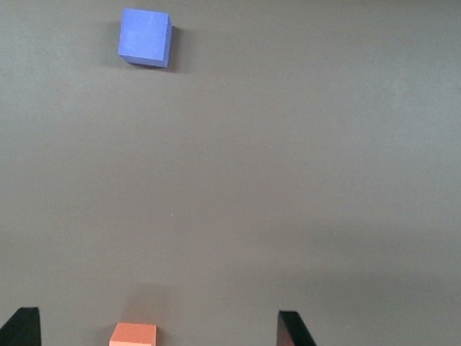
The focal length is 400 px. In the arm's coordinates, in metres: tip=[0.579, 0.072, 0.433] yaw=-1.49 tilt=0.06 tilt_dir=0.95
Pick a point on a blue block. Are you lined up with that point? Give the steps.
Blue block: pixel (146, 34)
Where the gripper would land: (191, 188)
Offset right in the picture: about -0.053 m
Offset up in the picture: about 0.205 m
Picture right, in the arm's axes = (cos(yaw), sin(yaw)) = (cos(-1.49), sin(-1.49)) = (0.081, -0.997)
Picture up, in the arm's axes = (-sin(yaw), cos(yaw)) = (0.997, 0.081)
Move = offset right * picture right + offset up * picture up = -0.053 * (0.081, -0.997) + 0.205 * (0.997, 0.081) = (0.200, 0.069) m
New position = tip + move = (0.579, 0.072) + (0.200, 0.069) = (0.779, 0.141) m
Distance to move = sqrt(0.200^2 + 0.069^2) = 0.212 m
Lined up (within 0.02 m)? 0.212 >= 0.02, so no
